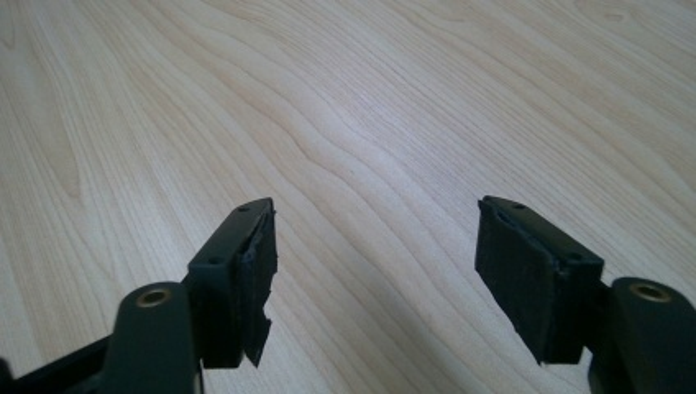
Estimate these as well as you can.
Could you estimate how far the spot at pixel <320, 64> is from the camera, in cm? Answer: 20.7 centimeters
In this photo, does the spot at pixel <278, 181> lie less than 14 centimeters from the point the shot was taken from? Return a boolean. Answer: false
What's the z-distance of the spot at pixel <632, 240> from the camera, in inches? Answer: 6.0 inches
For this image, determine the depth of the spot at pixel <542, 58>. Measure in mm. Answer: 197 millimeters
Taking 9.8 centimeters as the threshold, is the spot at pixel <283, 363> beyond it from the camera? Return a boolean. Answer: true
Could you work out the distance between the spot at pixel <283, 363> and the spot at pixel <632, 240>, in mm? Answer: 157 millimeters
